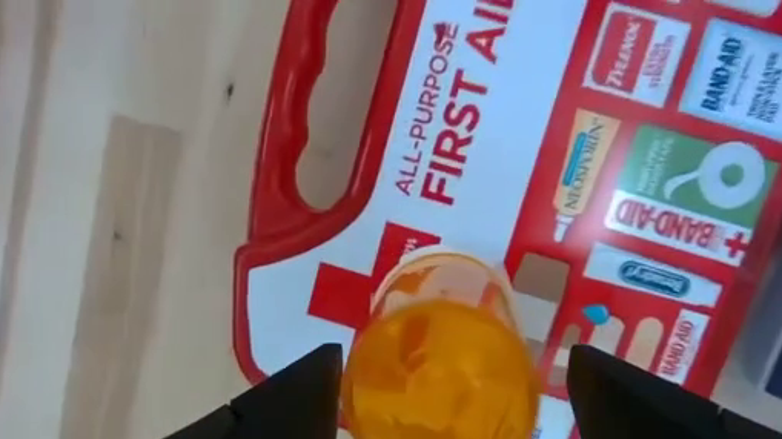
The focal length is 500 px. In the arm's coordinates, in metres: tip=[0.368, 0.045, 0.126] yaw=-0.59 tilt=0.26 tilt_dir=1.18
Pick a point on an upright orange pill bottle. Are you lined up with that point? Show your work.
Upright orange pill bottle: at (440, 389)
Spot straight below the gripper: (457, 363)
Error right in the image ≈ -0.004 m
Error up in the image ≈ 0.000 m
Image right, in the arm's axes = (cos(yaw), sin(yaw)) = (cos(-0.59), sin(-0.59)) = (0.831, -0.556)
Image up, in the arm's axes = (-sin(yaw), cos(yaw)) = (0.556, 0.831)
Move = error right × image right + error up × image up = -0.004 × (0.831, -0.556) + 0.000 × (0.556, 0.831) = (-0.003, 0.002) m
New position = tip + move = (0.368, 0.045) + (-0.003, 0.002) = (0.365, 0.047) m
Length of the move = √((-0.003)² + 0.002²) = 0.004 m
Lined up (within 0.02 m)? 0.004 < 0.02, so yes
